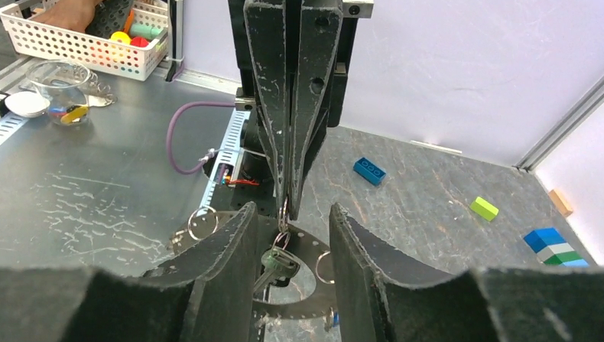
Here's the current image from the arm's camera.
How far is it from point x=446, y=328 over to point x=561, y=68?
[A] 139 cm
[B] 195 cm
[C] 99 cm
[D] 273 cm
[C]
depth from camera for point x=415, y=164
[A] 80 cm
[B] 34 cm
[C] 52 cm
[A]
Could you tell me how far apart point x=323, y=221 and point x=437, y=83 really are?
[A] 33 cm
[B] 49 cm
[C] 73 cm
[B]
Figure out whether point x=306, y=162 or point x=437, y=83 is nearer the camera.
[A] point x=437, y=83
[B] point x=306, y=162
[B]
Is the gap between the camera and point x=323, y=221 smaller than 30 cm?
[A] Yes
[B] No
[B]
Give the depth of point x=446, y=328 relative to the camera.
[A] 9 cm
[B] 2 cm
[C] 18 cm
[D] 4 cm
[D]
which is deeper point x=308, y=203 or point x=561, y=68
[A] point x=308, y=203
[B] point x=561, y=68
[B]
how far is point x=306, y=162 from point x=415, y=164 in real life
[A] 323 cm
[B] 63 cm
[C] 109 cm
[D] 187 cm
[B]
